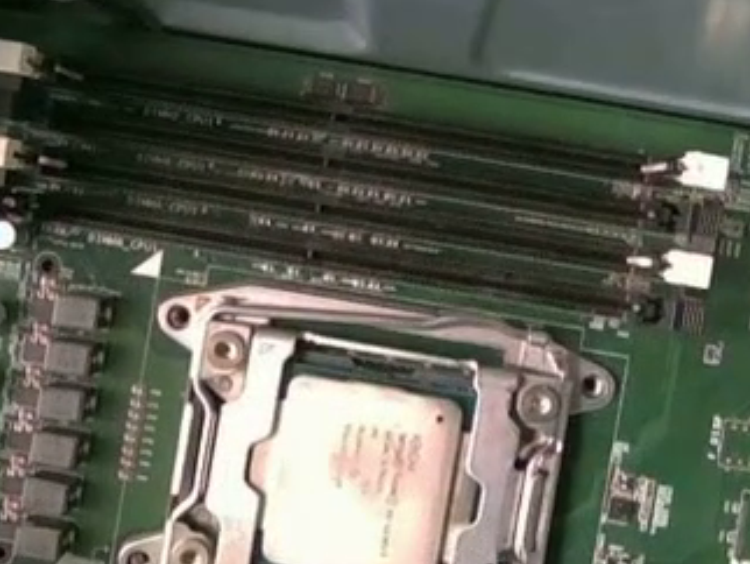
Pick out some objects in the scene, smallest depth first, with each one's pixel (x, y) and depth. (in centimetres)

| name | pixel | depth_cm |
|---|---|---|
| black memory slot | [525, 280] | 20.6 |
| black memory slot | [436, 227] | 20.7 |
| black memory slot | [213, 134] | 20.9 |

